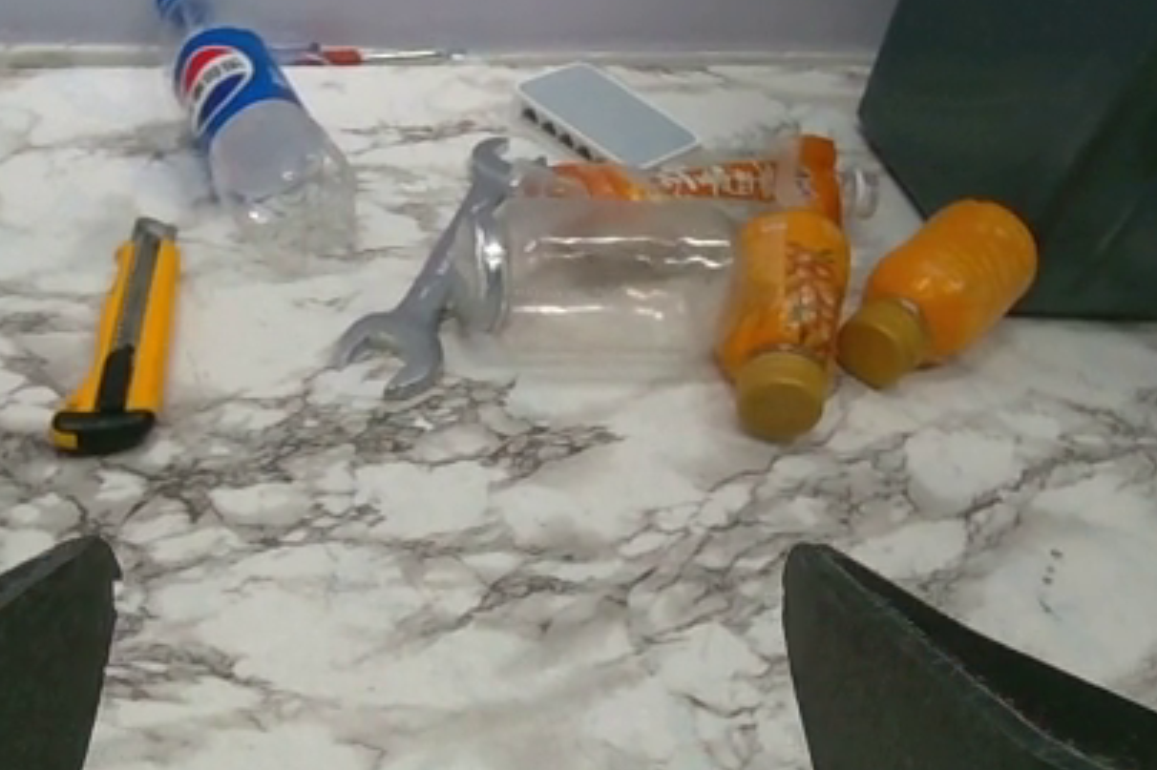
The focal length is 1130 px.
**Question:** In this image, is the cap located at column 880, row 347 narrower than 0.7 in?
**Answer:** No.

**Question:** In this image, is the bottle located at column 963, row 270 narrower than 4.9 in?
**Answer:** Yes.

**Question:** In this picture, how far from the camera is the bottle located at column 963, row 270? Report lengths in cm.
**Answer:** 56.3 cm.

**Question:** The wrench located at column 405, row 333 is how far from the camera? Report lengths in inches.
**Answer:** 20.9 in.

